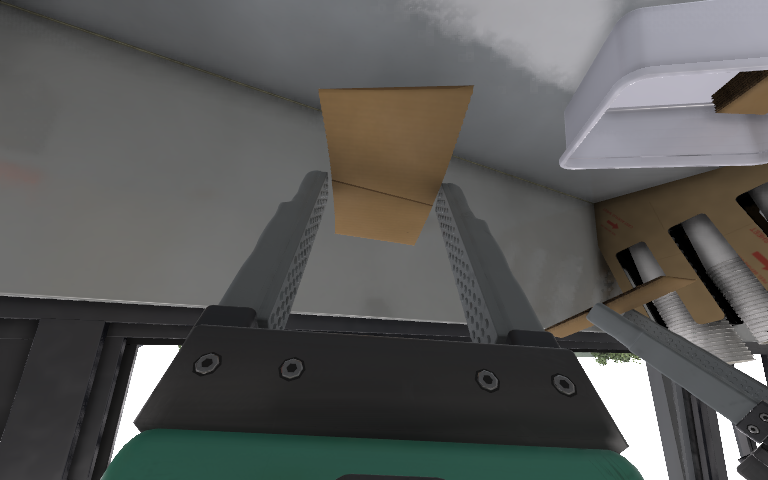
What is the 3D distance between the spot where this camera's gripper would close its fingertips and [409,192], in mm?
14

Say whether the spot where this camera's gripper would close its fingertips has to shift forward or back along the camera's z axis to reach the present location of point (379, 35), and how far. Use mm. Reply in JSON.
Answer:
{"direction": "forward", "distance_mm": 178}

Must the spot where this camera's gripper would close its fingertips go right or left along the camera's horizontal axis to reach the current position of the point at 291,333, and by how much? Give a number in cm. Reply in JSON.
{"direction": "left", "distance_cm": 1.9}

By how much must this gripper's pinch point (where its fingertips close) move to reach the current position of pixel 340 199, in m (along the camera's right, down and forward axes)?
(-0.025, 0.003, 0.010)

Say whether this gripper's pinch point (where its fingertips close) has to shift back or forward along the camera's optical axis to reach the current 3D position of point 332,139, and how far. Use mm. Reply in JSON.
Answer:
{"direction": "back", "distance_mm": 30}

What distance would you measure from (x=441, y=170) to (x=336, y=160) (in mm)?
52

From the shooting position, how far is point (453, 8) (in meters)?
0.31

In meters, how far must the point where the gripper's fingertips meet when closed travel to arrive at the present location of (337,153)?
0.03

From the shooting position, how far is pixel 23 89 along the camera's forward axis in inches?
13.01

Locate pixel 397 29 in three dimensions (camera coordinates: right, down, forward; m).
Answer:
(0.015, -0.234, 0.336)

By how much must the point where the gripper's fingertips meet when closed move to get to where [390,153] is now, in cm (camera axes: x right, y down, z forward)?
(0.3, -1.4, -2.4)

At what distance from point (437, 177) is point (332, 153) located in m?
0.05

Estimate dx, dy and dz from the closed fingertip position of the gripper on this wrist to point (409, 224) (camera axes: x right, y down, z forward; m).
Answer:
(0.017, 0.017, 0.031)

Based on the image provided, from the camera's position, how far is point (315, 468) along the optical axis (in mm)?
43

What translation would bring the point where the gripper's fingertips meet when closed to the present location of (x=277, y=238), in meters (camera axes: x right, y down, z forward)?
(-0.037, 0.026, -0.061)

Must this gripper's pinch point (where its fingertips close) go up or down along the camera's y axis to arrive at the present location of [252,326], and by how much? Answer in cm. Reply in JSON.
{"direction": "down", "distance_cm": 4.8}

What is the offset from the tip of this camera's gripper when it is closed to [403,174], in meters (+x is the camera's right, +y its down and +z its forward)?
(0.010, -0.007, -0.011)

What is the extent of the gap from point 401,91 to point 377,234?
4.37 inches

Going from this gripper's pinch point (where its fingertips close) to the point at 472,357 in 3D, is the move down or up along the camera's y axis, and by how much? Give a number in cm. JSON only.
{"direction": "down", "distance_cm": 5.1}

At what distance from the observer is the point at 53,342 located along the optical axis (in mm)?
312
